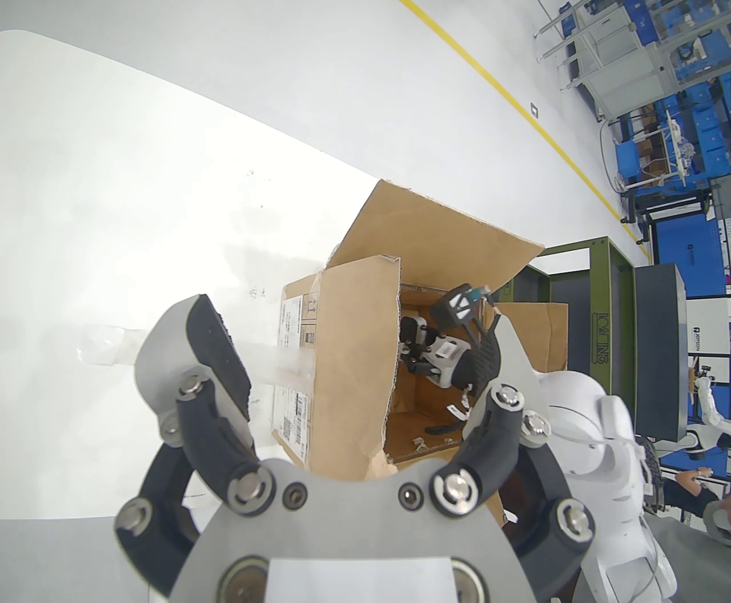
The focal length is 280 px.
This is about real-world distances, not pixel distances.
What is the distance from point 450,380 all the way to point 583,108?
466.3cm

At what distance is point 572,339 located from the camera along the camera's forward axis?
113.6 centimetres

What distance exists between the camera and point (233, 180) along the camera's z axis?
416 mm

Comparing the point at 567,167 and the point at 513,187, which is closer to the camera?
the point at 513,187

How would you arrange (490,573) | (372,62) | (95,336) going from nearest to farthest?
(490,573), (95,336), (372,62)

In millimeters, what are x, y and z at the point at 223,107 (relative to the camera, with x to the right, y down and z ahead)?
(-209, -307, 409)

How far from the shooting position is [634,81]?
2.779 m

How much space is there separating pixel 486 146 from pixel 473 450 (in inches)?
92.90

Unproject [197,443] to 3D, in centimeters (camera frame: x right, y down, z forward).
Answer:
(-4.1, 3.6, 6.8)

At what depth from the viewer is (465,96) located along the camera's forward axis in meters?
1.805

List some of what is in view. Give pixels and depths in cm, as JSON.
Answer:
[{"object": "box", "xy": [349, 354], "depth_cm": 24.8}]

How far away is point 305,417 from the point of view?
299mm

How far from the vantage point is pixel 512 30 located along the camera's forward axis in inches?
89.78

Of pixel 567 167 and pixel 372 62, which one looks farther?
pixel 567 167

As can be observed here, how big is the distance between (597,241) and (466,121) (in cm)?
138.3

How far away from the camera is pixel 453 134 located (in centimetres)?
170.7

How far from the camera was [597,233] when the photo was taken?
3127mm

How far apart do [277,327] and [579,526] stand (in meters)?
0.420
